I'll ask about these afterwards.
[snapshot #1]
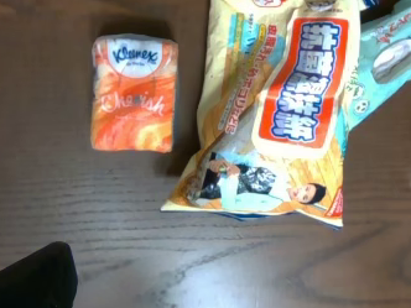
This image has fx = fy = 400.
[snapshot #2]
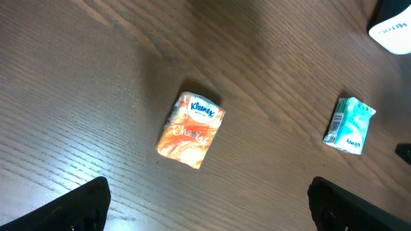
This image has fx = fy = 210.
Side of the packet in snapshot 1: left.
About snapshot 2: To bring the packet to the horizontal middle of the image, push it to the left.
